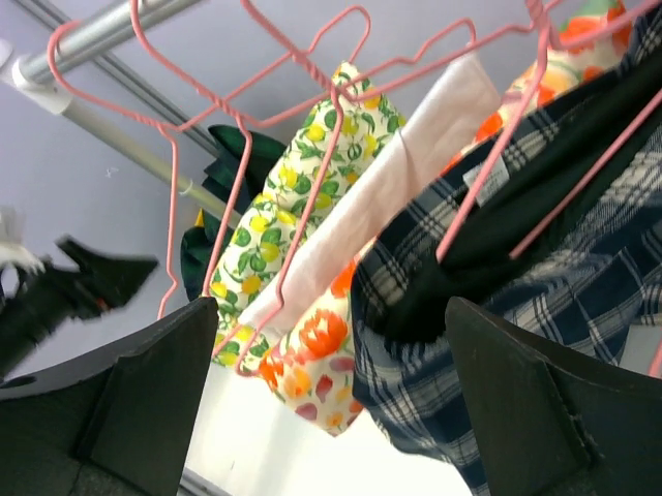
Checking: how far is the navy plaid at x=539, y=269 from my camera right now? Looks like 23.2 cm.
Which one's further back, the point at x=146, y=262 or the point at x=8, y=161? That would be the point at x=8, y=161.
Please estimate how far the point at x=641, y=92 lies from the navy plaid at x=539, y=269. roughly 13.0 cm
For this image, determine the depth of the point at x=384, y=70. Its depth is about 63.5 cm.
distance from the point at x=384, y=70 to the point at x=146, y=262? 45.2 cm or so.
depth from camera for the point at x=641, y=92 Depth: 24.7 cm.
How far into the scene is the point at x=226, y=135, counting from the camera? I'd estimate 74.5 cm.
